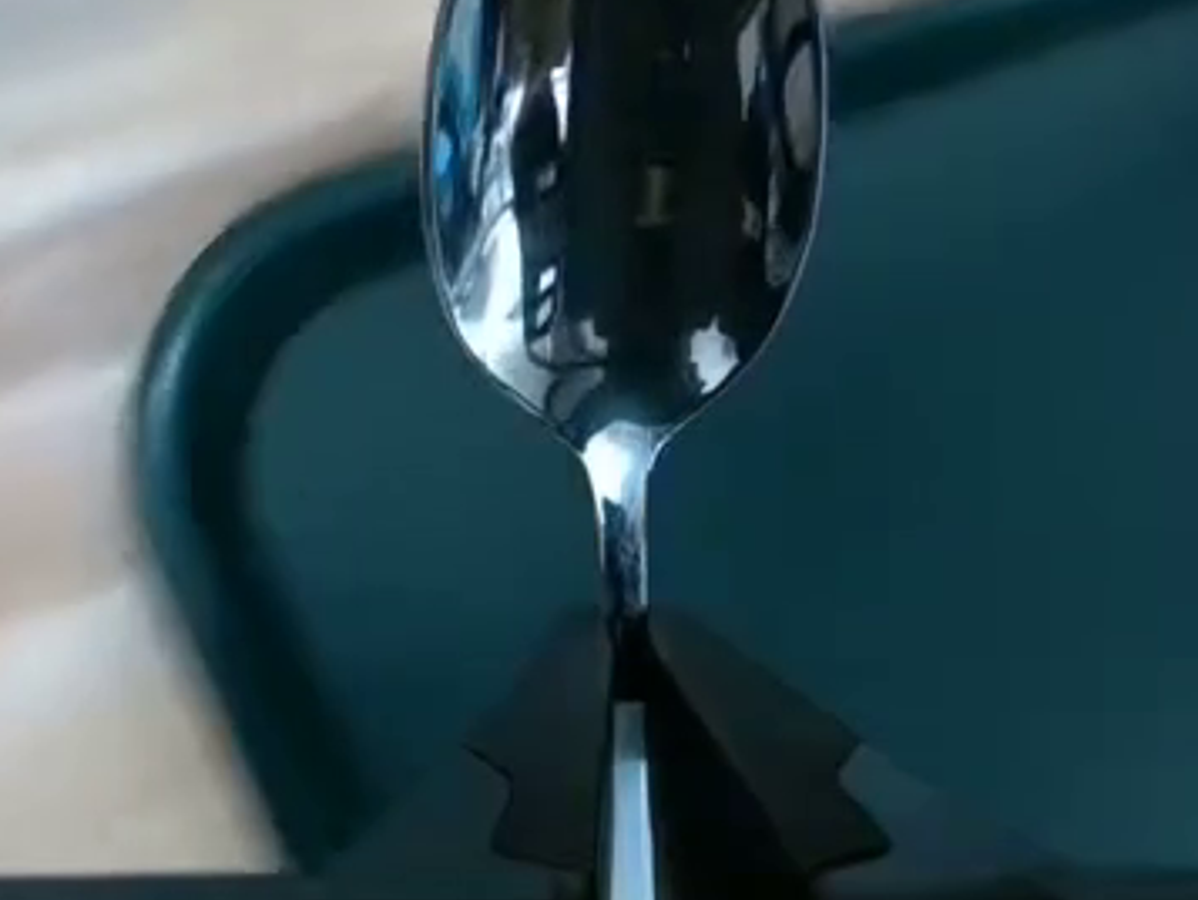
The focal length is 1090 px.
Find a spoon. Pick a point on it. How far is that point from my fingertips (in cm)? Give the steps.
Where the fingertips would meet: pixel (624, 657), depth ≈ 11.0 cm
Spoon: pixel (622, 139), depth ≈ 10.1 cm
Ahead = object depth − fingertip depth = 10.1 − 11.0 = -0.9 cm
Right of the fingertips ≈ -0.1 cm
Down from the fingertips ≈ -5.0 cm
Straight-line distance = √(ahead² + right² + down²) = √((-0.9)² + (-0.1)² + (-5.0)²) = 5.1 cm
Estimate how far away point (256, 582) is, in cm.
22.1
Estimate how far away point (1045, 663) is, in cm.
27.3
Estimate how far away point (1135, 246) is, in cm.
31.3
